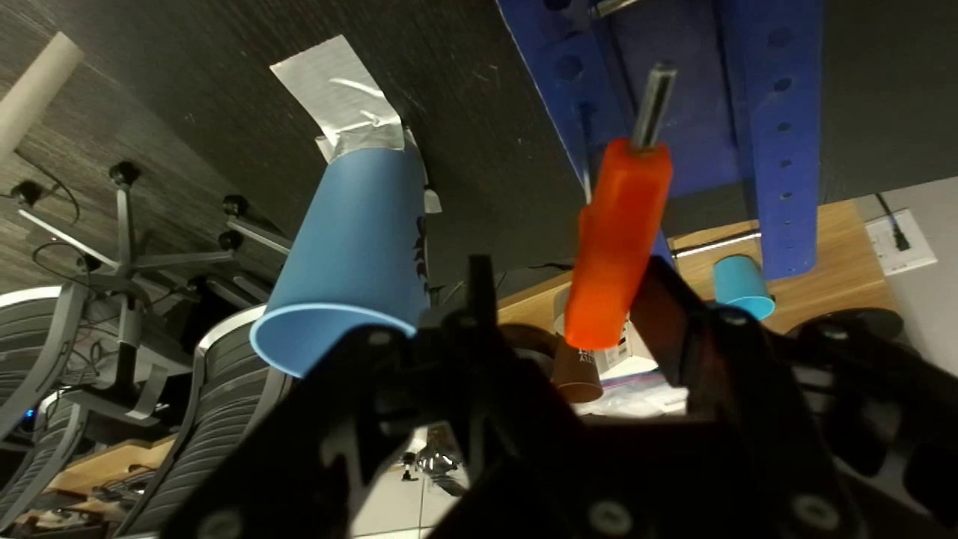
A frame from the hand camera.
the orange handle span across: 0.8 inches
depth of the orange handle: 5.6 inches
estimated 3D distance, the orange handle near (620, 221) to the small blue cup near (350, 283): 5.5 inches
lens-to-small blue cup near (350, 283) distance: 9.6 inches
